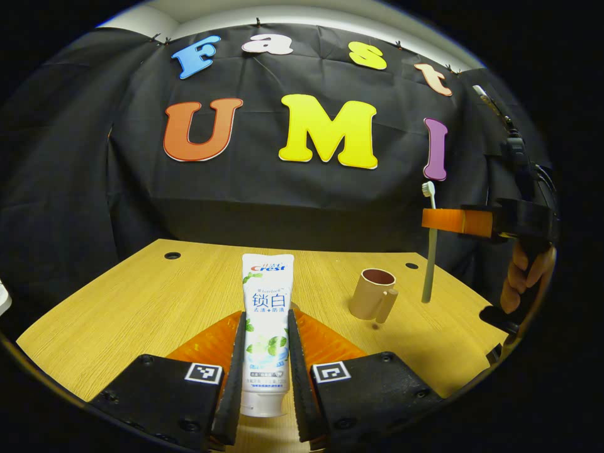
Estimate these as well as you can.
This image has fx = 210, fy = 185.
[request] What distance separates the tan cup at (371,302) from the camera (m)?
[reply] Estimated at 0.330 meters.
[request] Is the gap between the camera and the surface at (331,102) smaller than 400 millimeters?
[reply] no
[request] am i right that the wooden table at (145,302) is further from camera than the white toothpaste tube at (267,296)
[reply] yes
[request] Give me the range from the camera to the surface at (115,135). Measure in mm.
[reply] Close to 404 millimeters.
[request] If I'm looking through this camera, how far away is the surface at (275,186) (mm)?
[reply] Approximately 622 millimeters.
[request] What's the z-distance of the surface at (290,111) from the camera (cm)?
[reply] Roughly 57.2 centimeters.
